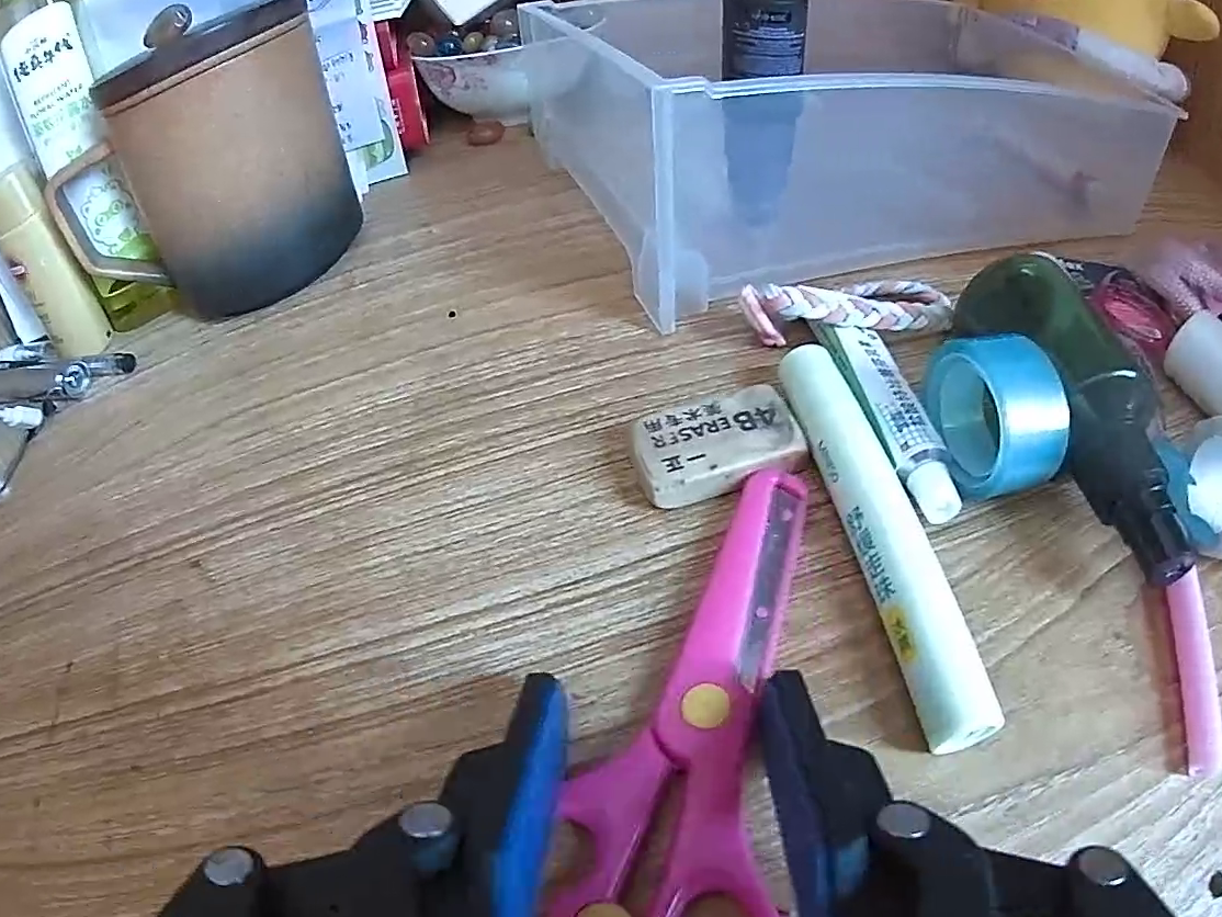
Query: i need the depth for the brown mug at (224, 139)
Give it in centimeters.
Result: Close to 16.3cm.
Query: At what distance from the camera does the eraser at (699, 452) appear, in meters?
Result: 0.158m from the camera.
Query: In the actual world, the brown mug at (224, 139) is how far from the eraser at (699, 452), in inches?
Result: 7.6in or so.
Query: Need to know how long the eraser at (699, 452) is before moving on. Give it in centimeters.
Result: Looks like 4.0cm.
